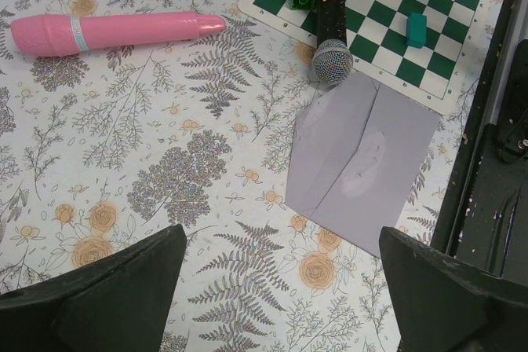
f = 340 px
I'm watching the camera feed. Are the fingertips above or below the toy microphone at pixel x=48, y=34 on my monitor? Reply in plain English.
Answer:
In the photo, the fingertips are below the toy microphone at pixel x=48, y=34.
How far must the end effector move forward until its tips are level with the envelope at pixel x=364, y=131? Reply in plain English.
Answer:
The envelope: 26 centimetres.
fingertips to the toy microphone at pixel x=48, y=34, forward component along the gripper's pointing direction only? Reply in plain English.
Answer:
Roughly 29 centimetres ahead of the tips.
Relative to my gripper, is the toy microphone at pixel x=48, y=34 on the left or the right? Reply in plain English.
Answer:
The answer is left.
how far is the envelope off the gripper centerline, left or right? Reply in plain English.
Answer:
10 centimetres right.
